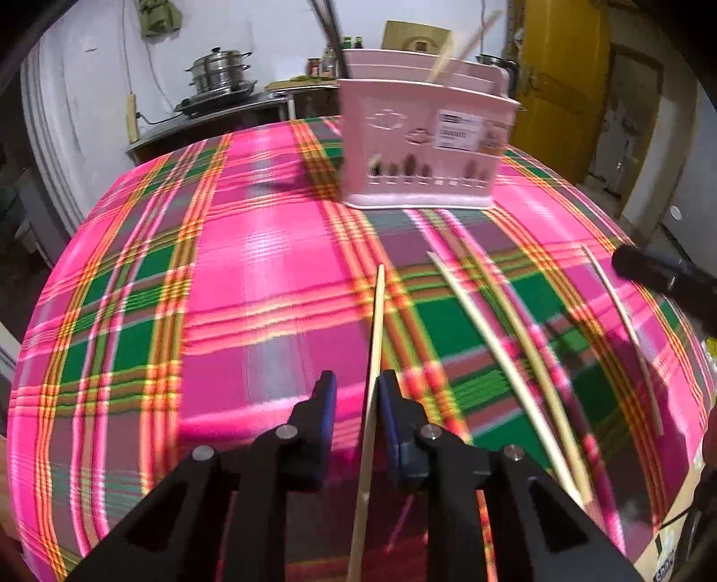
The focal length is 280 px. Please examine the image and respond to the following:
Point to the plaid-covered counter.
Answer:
[269, 251]

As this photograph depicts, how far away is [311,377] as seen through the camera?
5.07 inches

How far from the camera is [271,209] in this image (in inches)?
8.67

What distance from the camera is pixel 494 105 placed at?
14.8 cm

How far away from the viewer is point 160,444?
0.331ft

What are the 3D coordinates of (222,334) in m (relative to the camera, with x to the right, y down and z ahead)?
(-0.075, 0.015, 0.143)

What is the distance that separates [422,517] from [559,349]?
12.5 centimetres

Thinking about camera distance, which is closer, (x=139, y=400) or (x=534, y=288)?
(x=139, y=400)

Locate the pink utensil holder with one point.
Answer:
(421, 148)

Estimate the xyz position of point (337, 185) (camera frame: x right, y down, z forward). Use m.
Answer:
(-0.017, -0.117, 0.247)

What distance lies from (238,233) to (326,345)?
0.126 m

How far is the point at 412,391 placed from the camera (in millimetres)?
124

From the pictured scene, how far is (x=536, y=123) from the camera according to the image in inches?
39.72

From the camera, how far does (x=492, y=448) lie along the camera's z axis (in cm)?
10.4

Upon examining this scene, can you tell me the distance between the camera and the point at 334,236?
0.194 meters

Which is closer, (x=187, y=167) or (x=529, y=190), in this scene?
(x=529, y=190)

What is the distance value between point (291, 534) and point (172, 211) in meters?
0.300

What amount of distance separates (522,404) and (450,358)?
0.047 meters

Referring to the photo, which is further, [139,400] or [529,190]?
[529,190]
